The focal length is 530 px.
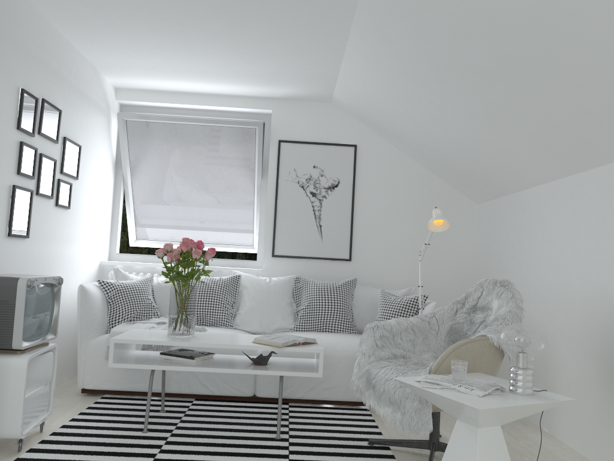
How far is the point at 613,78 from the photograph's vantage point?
7.46ft

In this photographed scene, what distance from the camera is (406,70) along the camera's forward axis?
3404 millimetres

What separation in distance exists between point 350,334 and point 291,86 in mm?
2117

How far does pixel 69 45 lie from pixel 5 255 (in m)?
1.63

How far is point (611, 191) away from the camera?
9.39ft

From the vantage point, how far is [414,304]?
3.94m

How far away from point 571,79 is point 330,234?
269 cm

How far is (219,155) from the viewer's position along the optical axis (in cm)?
492

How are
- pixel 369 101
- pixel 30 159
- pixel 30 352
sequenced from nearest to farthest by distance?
pixel 30 352
pixel 30 159
pixel 369 101

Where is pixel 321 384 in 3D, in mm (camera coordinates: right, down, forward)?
(102, 1070, 3699)

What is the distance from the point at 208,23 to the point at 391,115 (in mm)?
1614

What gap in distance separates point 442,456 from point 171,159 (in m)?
3.43

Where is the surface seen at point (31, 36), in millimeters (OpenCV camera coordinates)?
(-1694, -1193, 3270)

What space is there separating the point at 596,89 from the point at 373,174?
2585mm

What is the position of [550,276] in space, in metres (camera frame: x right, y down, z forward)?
(1.59, 0.30, 3.47)

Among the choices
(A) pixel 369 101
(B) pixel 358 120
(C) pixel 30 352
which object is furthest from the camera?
(B) pixel 358 120

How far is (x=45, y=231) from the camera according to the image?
3600mm

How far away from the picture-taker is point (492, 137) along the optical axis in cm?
349

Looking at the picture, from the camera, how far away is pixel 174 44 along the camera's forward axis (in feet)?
12.3

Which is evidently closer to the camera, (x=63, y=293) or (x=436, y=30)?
(x=436, y=30)

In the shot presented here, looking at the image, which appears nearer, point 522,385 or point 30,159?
point 522,385

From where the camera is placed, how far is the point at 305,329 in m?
4.17

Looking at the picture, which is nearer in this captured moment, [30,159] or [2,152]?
[2,152]
